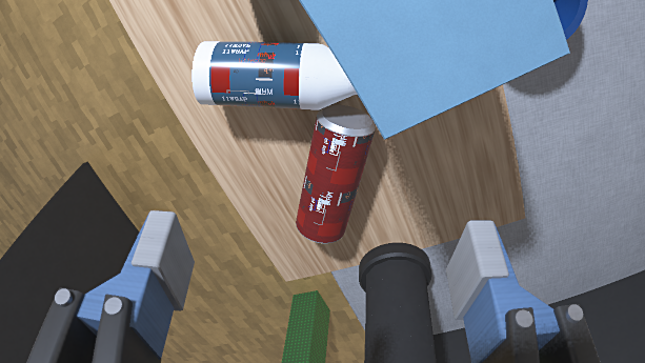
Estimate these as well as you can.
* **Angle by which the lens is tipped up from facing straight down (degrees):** 35
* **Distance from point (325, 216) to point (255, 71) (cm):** 15.3
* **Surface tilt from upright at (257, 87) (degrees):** 87
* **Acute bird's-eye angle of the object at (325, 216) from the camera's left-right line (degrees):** 79
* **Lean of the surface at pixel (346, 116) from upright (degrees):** 0
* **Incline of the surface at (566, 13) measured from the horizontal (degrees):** 90
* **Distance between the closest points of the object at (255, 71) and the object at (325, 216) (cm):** 0.5
